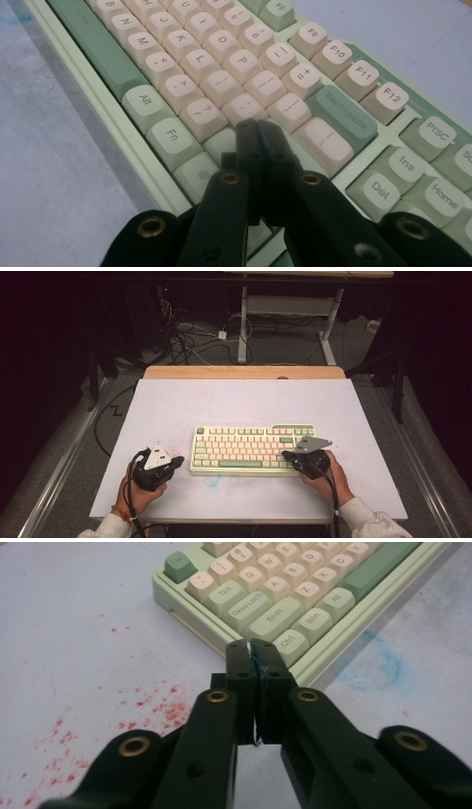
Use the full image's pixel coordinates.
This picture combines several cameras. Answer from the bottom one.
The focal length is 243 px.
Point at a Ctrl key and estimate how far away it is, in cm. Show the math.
Location: (290, 643)
Edges: (281, 636), (300, 656)
Size in the image = sqrt((300 - 281)^2 + (656 - 636)^2) = 28 px
Actual size ≈ 1.6 cm
Distance from the camera = focal length * actual size / size in the image = 243 * 1.6 / 28 = 13.9 cm
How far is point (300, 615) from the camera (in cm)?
15.3
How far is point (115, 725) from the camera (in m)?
0.156
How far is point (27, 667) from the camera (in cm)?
18.8
